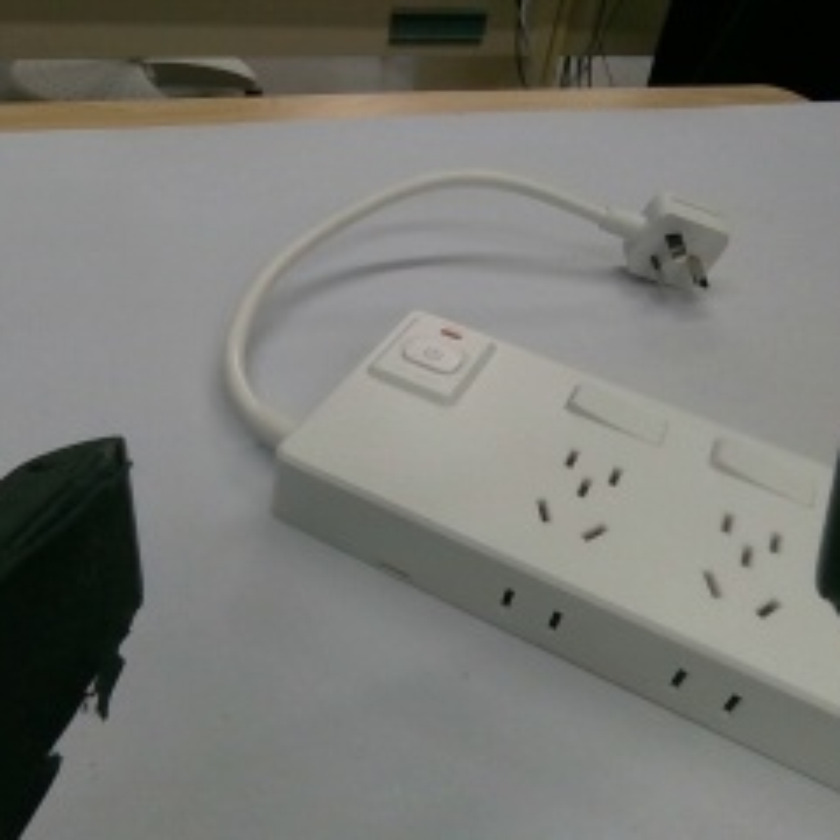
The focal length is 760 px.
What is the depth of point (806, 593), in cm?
18.6
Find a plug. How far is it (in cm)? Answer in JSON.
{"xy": [673, 246], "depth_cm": 32.0}
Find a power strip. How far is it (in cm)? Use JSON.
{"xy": [603, 519], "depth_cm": 19.6}
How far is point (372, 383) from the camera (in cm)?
22.6
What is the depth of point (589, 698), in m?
0.184
